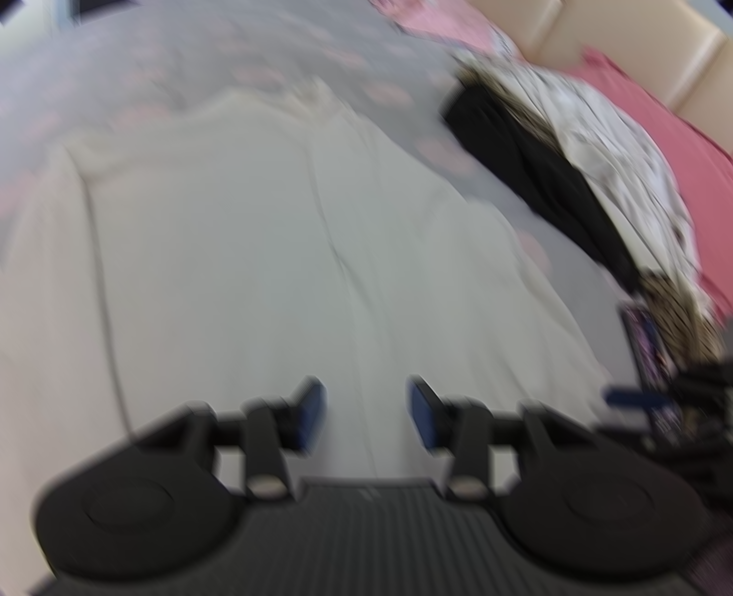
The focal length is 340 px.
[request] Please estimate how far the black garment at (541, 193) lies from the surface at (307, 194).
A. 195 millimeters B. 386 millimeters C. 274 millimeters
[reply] C
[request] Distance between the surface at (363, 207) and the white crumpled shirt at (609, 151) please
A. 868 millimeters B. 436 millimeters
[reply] B
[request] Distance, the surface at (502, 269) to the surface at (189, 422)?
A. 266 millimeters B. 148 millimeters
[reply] A
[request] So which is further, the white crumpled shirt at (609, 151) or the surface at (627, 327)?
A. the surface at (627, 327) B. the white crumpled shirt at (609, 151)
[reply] B
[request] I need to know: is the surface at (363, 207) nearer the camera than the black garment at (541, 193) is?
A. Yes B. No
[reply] A
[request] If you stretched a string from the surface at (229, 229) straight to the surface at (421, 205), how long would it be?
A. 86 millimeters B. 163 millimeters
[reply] B
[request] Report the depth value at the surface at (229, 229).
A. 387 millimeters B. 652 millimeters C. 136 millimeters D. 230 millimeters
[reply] D
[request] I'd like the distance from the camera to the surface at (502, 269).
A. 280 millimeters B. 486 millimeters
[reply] A
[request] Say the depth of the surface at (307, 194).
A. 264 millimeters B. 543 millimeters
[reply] A
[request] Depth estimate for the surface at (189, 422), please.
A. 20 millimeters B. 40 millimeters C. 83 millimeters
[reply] C
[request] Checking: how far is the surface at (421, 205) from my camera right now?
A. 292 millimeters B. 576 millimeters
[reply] A
